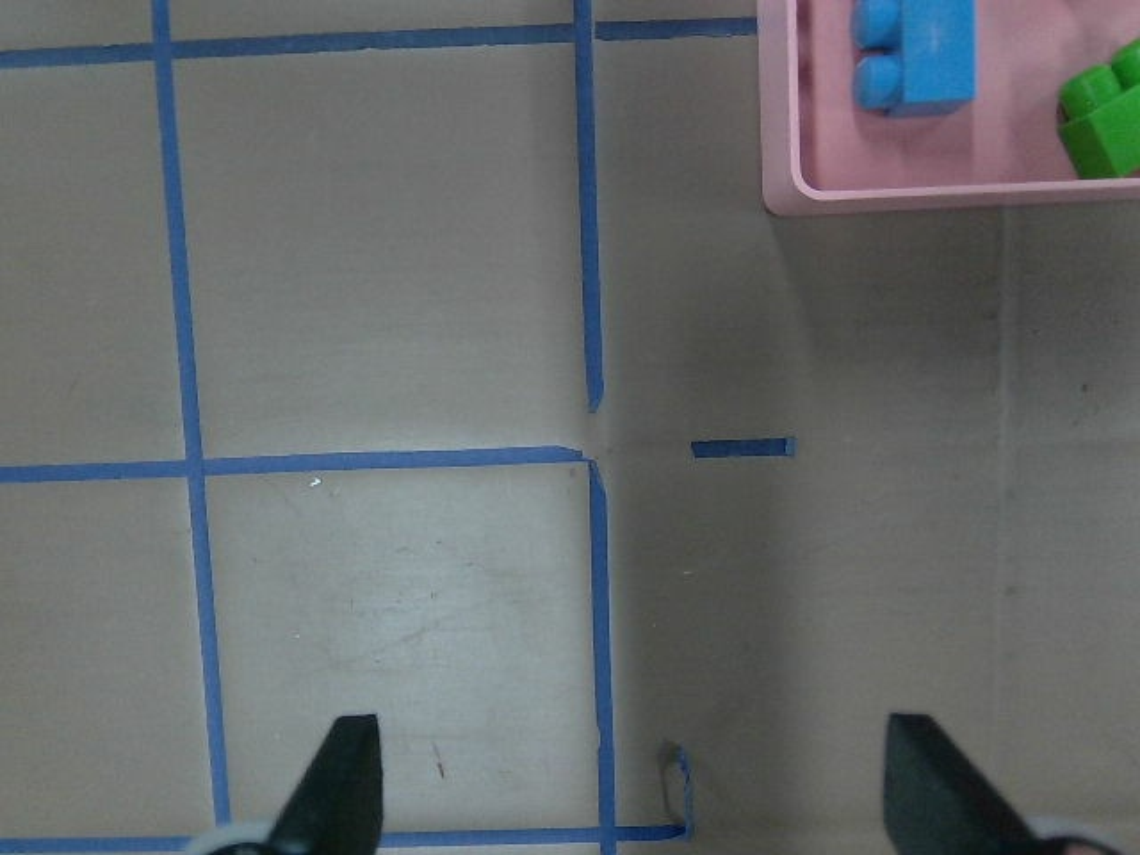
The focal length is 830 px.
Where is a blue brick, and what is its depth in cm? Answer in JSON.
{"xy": [920, 72], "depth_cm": 43.2}
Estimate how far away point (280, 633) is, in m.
0.51
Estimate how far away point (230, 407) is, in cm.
49.2
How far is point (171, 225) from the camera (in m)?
0.48
